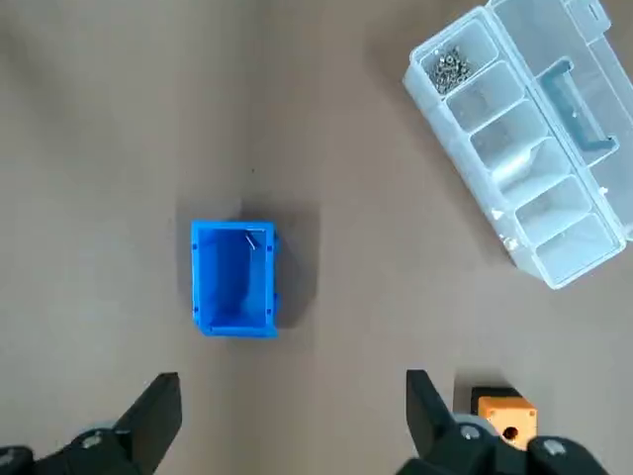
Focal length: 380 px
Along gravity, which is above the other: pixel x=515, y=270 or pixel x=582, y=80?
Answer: Pixel x=582, y=80
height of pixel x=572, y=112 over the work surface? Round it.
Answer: About 0.05 m
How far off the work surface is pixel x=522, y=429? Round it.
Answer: About 0.06 m
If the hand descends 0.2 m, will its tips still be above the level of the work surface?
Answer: Yes
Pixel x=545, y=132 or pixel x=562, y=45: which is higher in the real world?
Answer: Pixel x=545, y=132
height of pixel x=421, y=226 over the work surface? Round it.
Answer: About 0.00 m
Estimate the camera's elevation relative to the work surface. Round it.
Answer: About 0.59 m
